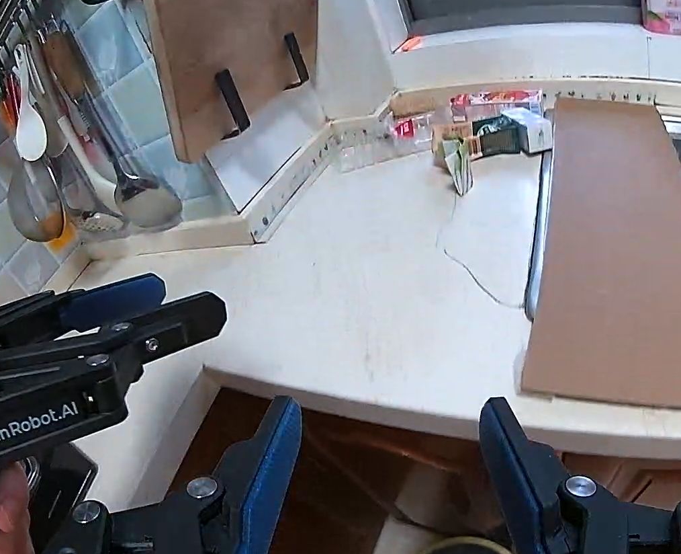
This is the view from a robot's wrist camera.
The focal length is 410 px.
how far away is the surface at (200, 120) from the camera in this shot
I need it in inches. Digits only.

15.9

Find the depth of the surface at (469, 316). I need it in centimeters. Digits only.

36.3

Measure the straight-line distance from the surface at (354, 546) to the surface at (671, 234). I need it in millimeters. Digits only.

825

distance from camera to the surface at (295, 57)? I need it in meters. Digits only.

0.510

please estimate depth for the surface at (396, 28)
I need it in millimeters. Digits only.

666

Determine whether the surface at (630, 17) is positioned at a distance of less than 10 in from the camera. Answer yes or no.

no

